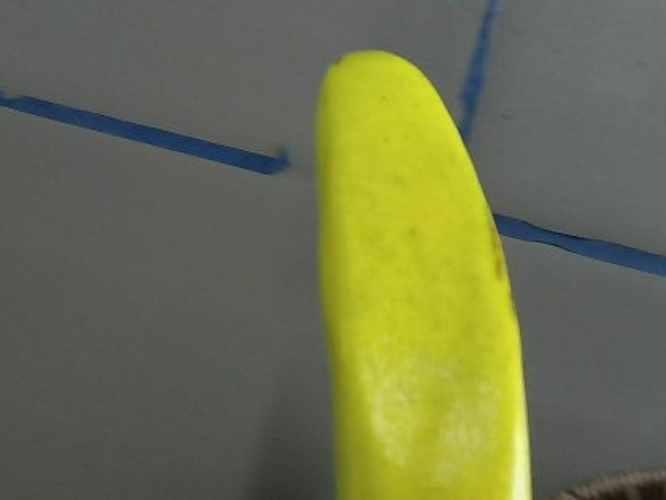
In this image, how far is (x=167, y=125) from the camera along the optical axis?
41.6 cm

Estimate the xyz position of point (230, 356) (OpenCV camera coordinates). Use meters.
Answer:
(-0.054, 0.055, 0.380)

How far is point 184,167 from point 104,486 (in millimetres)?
174

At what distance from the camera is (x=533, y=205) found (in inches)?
14.50

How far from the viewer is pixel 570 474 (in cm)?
33.9

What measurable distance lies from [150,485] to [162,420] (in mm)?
32

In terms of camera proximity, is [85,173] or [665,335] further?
[85,173]

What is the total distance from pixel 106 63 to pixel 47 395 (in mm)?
193

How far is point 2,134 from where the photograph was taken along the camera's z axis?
43.4cm

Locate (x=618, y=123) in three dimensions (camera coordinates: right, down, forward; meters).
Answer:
(0.146, -0.065, 0.370)

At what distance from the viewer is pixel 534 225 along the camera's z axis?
36.6 cm

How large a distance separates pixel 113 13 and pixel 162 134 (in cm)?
8.7

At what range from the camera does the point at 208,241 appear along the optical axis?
1.299 feet

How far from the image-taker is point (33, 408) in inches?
15.52

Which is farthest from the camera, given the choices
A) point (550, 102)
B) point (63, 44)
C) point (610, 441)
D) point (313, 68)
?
point (63, 44)

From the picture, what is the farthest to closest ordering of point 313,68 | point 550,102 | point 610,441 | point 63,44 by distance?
point 63,44 → point 313,68 → point 550,102 → point 610,441

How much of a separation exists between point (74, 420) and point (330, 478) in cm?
14.1

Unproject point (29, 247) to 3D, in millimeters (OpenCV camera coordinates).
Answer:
(-172, -1, 415)

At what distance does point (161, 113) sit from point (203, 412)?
0.17 metres

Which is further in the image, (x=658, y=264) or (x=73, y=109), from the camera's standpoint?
(x=73, y=109)

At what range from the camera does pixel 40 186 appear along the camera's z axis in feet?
1.38

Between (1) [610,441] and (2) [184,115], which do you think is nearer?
(1) [610,441]

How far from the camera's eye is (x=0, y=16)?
0.45m
